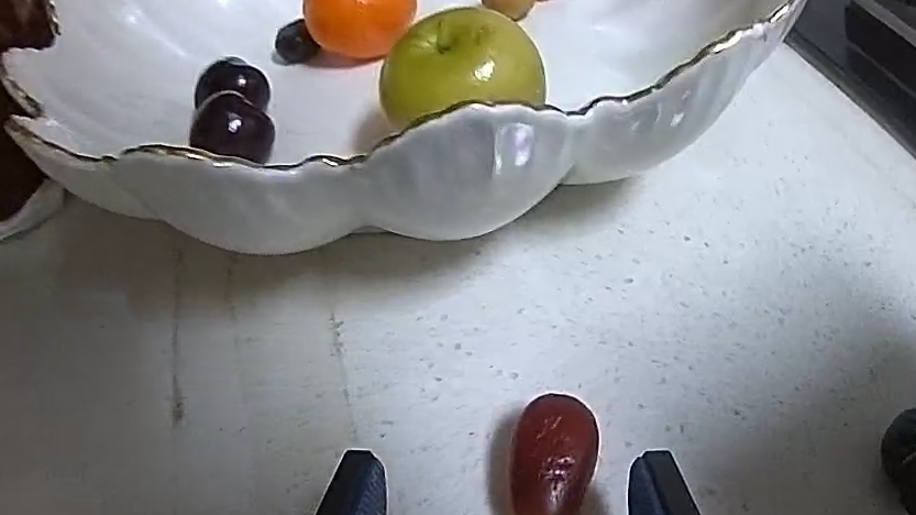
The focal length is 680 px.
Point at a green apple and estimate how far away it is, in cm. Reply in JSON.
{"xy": [455, 55], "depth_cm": 17.6}
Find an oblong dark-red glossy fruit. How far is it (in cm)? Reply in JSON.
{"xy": [553, 458], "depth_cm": 13.7}
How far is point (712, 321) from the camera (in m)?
0.173
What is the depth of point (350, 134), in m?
0.226
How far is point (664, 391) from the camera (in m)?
0.161
